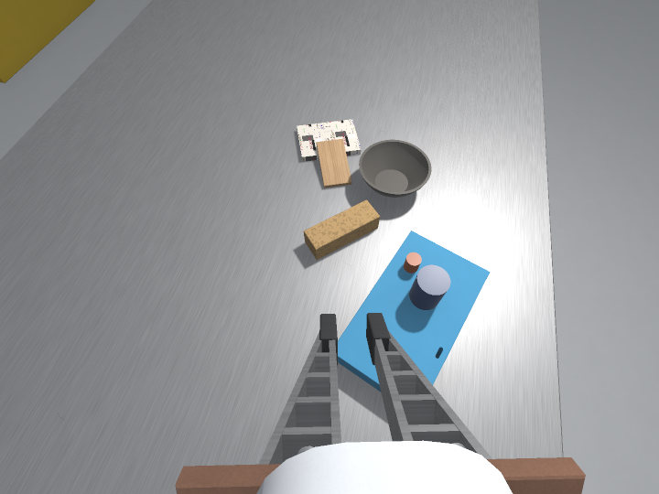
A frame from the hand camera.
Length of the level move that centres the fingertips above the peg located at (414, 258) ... 0.15 m
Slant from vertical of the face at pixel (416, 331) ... 90 degrees
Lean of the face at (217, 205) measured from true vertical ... 90 degrees
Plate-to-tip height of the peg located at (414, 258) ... 0.02 m
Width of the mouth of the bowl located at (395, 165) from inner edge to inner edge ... 0.09 m
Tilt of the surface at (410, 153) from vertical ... 27 degrees
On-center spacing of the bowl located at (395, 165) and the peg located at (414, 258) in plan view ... 0.14 m
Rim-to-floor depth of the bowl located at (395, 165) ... 0.03 m
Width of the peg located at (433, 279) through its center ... 0.03 m
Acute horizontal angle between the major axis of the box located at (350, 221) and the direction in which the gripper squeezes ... 29 degrees
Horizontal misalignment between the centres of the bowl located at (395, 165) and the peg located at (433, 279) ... 0.18 m
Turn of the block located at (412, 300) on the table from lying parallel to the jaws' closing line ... 55 degrees
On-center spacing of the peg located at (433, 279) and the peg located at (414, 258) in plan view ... 0.04 m
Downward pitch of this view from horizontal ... 60 degrees
